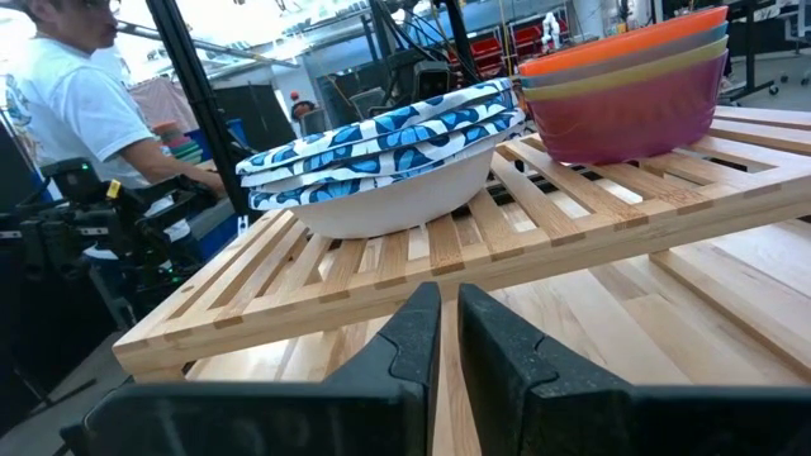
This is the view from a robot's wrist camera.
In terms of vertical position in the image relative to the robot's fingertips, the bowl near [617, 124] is further up.
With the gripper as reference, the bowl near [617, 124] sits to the right.
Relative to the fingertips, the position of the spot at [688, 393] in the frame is lower.
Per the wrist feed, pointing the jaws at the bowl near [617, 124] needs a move up.
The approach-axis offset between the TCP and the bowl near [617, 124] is 5.7 inches.
